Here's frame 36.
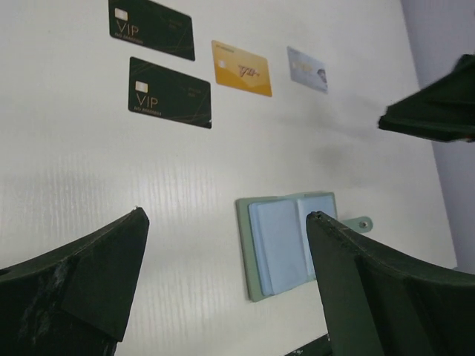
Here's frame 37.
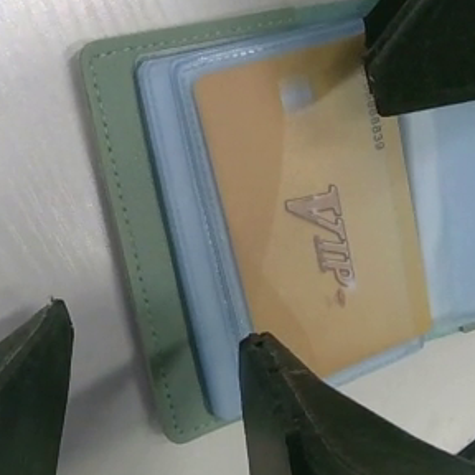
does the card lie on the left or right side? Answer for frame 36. Left
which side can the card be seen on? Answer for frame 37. Right
